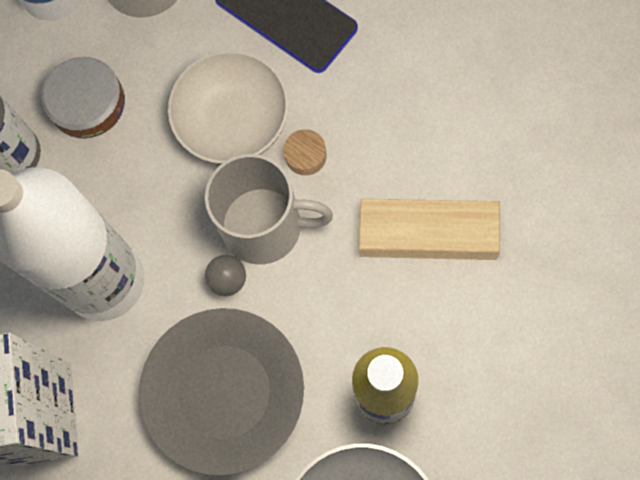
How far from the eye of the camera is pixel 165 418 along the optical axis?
1.03m

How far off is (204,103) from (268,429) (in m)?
0.36

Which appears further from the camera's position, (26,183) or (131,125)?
(131,125)

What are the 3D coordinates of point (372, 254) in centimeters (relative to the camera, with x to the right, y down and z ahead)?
(5.4, 1.5, 106.2)

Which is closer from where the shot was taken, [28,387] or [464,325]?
[28,387]

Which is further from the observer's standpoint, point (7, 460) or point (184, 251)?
point (184, 251)

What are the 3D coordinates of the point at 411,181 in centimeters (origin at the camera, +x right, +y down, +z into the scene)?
(9.7, -6.2, 109.4)

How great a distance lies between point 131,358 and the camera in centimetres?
106.1

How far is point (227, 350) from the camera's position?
105.4cm

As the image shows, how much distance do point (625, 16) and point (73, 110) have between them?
0.61 m

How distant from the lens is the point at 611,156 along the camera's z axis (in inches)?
42.86

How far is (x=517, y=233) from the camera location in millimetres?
1073

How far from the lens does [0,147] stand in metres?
1.04

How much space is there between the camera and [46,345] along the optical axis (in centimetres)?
107.0

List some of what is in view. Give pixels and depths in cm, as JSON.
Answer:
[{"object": "cylinder", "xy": [305, 152], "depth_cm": 108.8}, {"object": "bowl", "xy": [228, 106], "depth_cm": 112.5}]

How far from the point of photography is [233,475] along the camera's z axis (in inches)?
40.33

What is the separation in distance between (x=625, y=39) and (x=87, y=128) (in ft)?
1.93

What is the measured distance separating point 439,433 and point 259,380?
7.39 inches
